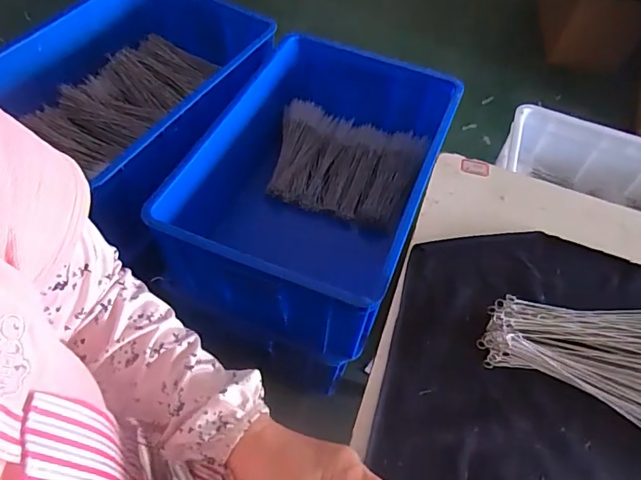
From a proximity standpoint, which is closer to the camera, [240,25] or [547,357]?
[547,357]

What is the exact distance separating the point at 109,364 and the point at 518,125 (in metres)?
0.951

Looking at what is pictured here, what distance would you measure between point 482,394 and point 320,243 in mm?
672

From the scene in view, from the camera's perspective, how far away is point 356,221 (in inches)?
43.53

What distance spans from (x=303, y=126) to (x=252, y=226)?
0.903 ft

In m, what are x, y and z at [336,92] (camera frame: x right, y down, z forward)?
(0.038, -0.348, 1.151)

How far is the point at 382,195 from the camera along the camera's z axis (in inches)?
44.54

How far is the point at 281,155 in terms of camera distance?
116.5 centimetres

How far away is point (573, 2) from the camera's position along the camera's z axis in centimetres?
172.6

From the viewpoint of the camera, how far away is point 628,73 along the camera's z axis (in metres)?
1.697

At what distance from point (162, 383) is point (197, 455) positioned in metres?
0.057

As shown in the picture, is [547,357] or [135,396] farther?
[547,357]

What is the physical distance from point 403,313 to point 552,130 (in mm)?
721

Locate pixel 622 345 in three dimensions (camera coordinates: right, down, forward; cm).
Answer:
(30.1, 10.5, 48.5)

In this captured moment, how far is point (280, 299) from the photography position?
2.570 ft

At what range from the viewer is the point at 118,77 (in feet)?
3.817

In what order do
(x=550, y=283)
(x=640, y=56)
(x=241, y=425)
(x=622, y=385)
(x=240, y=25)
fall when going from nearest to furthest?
(x=241, y=425) → (x=622, y=385) → (x=550, y=283) → (x=240, y=25) → (x=640, y=56)

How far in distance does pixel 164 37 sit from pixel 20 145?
3.746ft

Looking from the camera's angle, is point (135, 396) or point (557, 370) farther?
point (557, 370)

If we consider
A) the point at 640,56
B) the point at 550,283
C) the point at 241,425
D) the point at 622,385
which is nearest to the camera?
the point at 241,425

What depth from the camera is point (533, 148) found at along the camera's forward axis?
1.056 metres

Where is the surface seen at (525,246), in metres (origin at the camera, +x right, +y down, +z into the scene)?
(0.239, 0.008, 0.568)

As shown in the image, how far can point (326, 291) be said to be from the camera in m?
0.731
